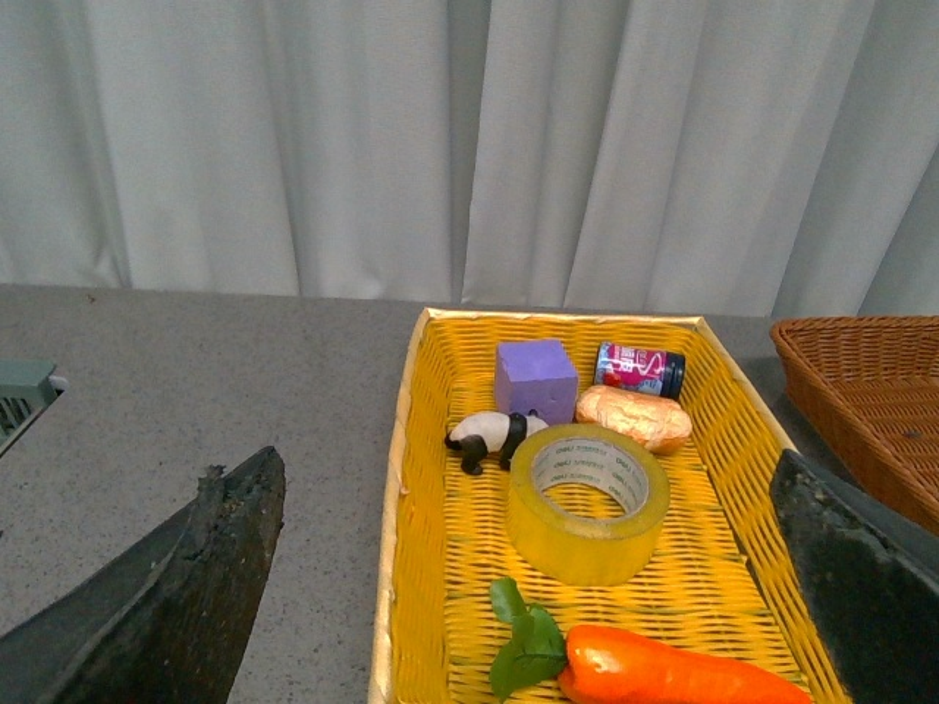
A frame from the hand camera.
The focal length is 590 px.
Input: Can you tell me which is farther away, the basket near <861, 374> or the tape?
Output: basket
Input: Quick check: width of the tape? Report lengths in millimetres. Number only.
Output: 105
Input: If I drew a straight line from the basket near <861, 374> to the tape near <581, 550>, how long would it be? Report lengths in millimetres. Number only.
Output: 425
